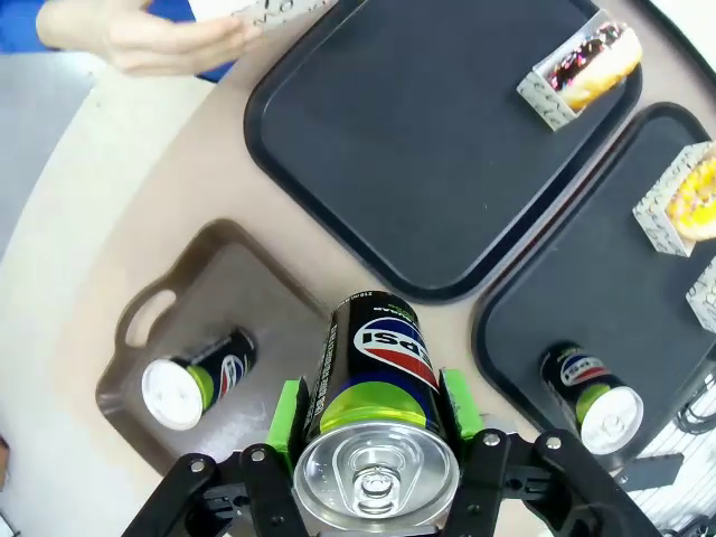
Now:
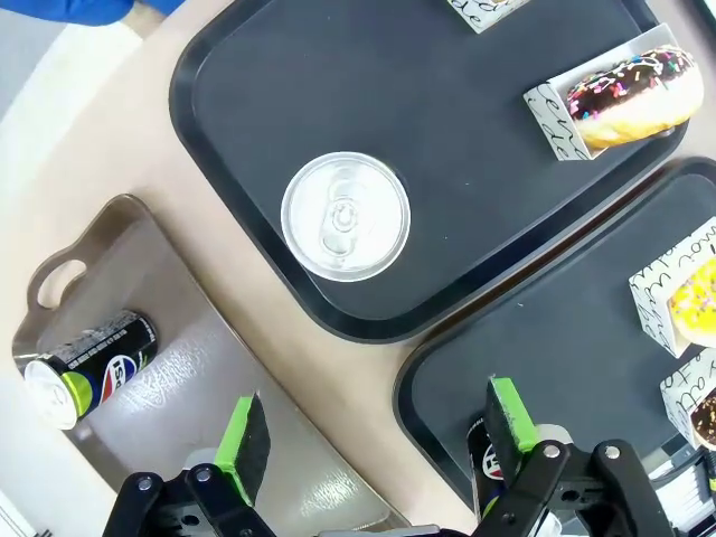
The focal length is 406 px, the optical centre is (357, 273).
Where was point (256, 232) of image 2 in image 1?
[335, 231]
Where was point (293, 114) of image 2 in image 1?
[348, 135]
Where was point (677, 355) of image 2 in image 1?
[688, 254]
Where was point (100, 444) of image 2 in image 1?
hidden
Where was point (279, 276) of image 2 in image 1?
[360, 264]
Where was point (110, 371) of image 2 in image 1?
[224, 369]
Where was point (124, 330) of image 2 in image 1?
[229, 337]
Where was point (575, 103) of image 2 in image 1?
[555, 79]
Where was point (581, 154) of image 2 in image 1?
[568, 117]
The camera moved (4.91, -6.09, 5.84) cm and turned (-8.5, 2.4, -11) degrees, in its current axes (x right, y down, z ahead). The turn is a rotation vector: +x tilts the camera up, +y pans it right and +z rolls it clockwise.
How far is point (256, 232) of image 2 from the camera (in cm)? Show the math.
Match in image 1: (335, 231)
Lens distortion: small
Corrected for the turn = (335, 231) rotated by (8.5, -2.4, 11) degrees = (332, 164)
Parallax in x = 332 - 256 = 76 px
Pixels from centre = 332 - 357 = -25 px
Depth = (focal length · move right - pixels from centre · move ahead) / parallax = (406 · 4.91 - (-25) · 5.84) / 76 = (1993.46 - (-146)) / 76 = 2139.46 / 76 = 28.2 cm
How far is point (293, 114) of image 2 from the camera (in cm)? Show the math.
Match in image 1: (348, 135)
Lens distortion: too large to triangulate
Depth ≈ 25.6 cm
